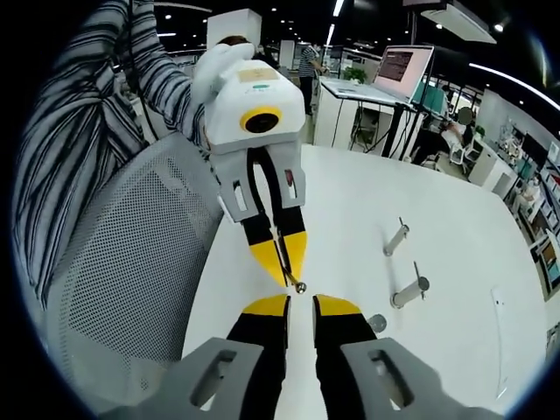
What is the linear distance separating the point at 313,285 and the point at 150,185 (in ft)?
0.84

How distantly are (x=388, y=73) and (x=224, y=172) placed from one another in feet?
2.48

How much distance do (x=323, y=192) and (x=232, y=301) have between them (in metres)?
0.26

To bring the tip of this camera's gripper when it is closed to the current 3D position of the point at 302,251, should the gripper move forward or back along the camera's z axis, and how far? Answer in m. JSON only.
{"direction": "forward", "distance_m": 0.030}

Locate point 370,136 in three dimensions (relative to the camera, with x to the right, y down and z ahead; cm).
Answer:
(112.1, -108.6, 228.2)

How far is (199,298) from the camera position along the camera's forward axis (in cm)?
20.2

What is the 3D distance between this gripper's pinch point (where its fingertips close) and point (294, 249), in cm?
4.3

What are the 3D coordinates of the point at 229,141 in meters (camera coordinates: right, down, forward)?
(-0.045, -0.053, 0.123)

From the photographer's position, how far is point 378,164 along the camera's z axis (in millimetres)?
462

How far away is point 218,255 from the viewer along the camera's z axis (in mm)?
251

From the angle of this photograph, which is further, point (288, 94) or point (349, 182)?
point (349, 182)

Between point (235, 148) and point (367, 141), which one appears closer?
point (235, 148)

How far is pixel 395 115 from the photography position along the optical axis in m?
0.60

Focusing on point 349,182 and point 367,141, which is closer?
point 349,182

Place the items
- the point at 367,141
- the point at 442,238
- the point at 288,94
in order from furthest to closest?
the point at 367,141, the point at 442,238, the point at 288,94

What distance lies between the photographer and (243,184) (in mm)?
148

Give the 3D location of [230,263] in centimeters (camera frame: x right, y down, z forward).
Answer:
(-8.5, 7.0, 24.4)

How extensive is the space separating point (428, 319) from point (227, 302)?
29.0 centimetres

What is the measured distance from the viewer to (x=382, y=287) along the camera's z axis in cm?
22.7

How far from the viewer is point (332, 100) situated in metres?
1.61

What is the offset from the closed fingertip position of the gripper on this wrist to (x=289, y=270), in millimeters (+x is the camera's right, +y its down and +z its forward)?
(-6, -12, 31)

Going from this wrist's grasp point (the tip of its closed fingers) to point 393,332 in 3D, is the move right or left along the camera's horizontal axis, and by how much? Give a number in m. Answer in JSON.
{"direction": "right", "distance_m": 0.131}

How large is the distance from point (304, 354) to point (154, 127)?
14.96 inches

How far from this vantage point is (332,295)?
0.22 metres

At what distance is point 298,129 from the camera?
13.6cm

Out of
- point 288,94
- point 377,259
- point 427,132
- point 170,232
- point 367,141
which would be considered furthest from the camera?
point 367,141

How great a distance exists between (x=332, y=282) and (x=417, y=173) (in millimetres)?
451
